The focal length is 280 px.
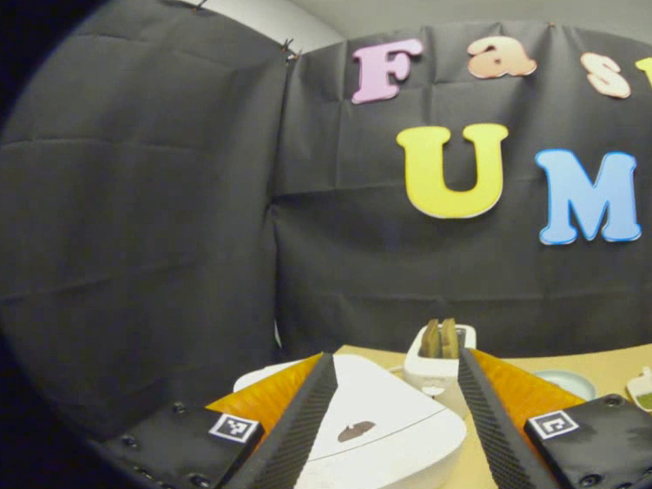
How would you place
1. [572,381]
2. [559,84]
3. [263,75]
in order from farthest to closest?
1. [263,75]
2. [559,84]
3. [572,381]

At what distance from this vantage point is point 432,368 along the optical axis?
43.0cm

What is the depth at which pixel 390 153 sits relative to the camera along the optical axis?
2.736 ft

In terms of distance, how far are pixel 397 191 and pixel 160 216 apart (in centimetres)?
75.5

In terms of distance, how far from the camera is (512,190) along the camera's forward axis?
2.089ft

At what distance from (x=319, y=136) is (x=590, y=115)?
3.205 ft

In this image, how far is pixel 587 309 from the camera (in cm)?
50.9

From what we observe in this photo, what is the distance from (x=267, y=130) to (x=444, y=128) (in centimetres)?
71.9

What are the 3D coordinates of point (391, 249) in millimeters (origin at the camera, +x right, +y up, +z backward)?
(203, -19, -840)

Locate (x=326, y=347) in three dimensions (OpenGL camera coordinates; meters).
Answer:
(-0.014, -0.445, -0.996)

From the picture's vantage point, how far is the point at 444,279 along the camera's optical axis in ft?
2.487

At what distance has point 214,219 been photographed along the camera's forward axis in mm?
918

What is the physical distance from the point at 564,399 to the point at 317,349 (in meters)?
1.048

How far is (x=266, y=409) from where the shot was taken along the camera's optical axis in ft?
0.315

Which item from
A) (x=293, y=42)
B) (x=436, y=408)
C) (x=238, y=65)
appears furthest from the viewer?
(x=293, y=42)

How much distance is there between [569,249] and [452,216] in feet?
1.220

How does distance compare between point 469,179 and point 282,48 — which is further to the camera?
point 282,48

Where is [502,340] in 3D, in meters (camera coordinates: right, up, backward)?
(0.509, -0.339, -0.663)

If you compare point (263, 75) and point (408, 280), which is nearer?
point (408, 280)

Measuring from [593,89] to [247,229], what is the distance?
136.7 centimetres

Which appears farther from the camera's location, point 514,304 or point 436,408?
point 514,304

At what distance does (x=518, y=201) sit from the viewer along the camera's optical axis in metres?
0.629

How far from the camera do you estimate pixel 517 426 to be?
0.189 ft
